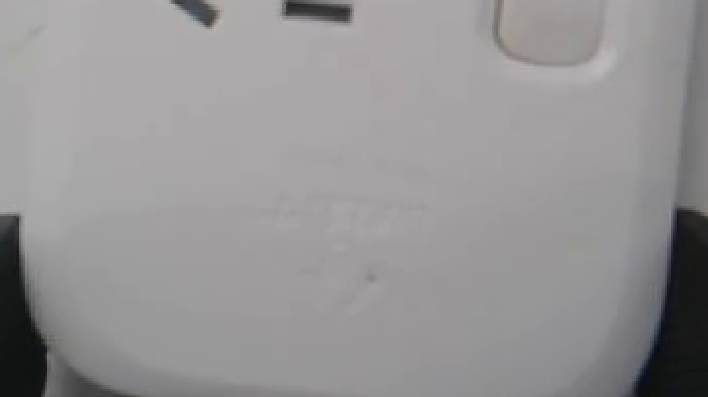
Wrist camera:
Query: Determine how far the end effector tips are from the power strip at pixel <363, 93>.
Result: About 1.2 inches from the power strip at pixel <363, 93>.
